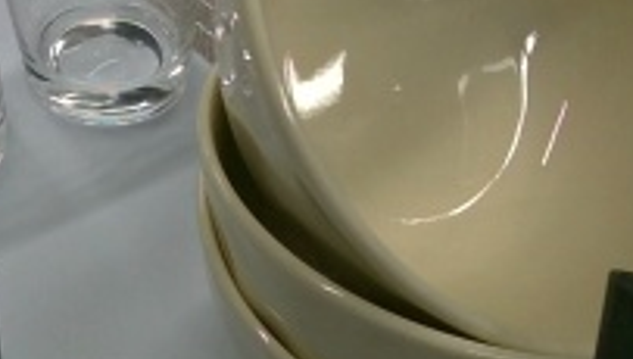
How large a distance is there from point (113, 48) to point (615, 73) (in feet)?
0.494

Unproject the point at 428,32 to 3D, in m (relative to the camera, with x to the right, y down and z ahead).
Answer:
(0.027, -0.036, 0.177)

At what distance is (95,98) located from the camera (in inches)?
9.53

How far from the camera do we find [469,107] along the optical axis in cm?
18.0

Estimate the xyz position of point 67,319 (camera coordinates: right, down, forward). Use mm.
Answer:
(-76, 42, 195)

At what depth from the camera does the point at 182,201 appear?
0.234 meters

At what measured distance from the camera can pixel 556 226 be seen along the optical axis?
169 millimetres

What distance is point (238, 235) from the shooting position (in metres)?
0.121

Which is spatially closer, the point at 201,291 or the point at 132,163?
the point at 201,291

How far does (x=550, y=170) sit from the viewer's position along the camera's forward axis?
17.7 cm

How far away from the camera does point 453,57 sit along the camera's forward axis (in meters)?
0.180

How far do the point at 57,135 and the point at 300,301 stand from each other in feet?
0.539

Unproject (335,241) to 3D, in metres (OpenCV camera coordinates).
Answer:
(0.003, 0.010, 0.110)

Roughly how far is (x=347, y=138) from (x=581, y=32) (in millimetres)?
64

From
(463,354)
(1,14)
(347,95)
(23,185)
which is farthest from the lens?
(1,14)

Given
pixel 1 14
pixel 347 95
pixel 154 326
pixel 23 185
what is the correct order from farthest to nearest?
pixel 1 14 → pixel 23 185 → pixel 154 326 → pixel 347 95

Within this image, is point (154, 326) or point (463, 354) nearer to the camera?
point (463, 354)

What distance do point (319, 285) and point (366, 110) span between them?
2.86 inches

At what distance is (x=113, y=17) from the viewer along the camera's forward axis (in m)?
0.217

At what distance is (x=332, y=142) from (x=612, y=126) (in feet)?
0.225

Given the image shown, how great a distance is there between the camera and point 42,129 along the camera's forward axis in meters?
0.245

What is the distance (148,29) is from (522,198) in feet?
0.427

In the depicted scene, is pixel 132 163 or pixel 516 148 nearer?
pixel 516 148
